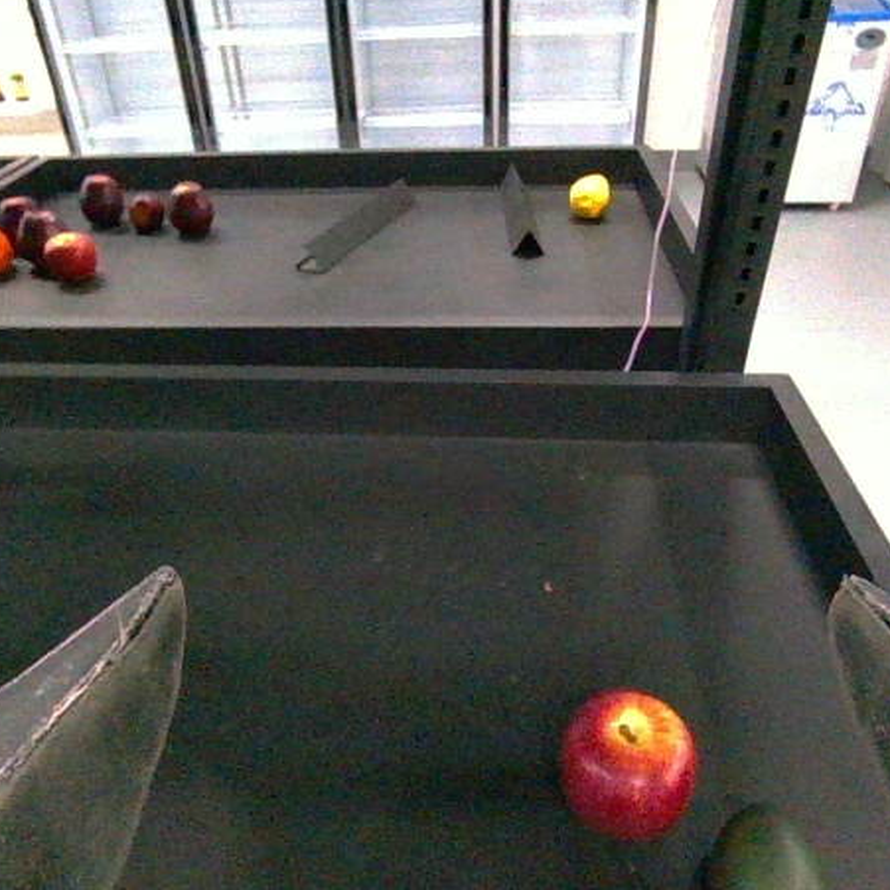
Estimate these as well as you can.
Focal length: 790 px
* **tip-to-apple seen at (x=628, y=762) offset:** right: 9.6cm, down: 31.6cm, forward: 21.2cm
